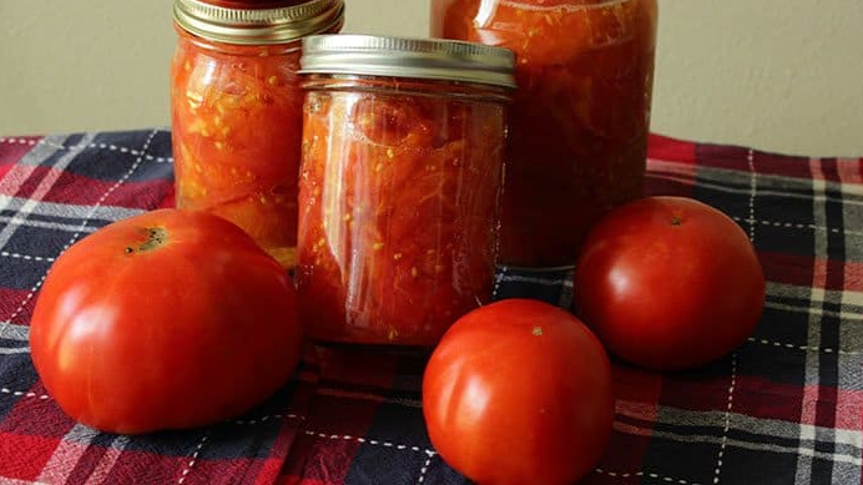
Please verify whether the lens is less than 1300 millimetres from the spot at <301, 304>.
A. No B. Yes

B

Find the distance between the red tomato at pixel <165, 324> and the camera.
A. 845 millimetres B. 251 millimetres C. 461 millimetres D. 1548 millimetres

A

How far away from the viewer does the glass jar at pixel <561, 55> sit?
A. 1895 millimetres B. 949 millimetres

B

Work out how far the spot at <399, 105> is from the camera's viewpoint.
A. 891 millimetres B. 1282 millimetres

A

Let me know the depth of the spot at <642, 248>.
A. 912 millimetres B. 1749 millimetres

A

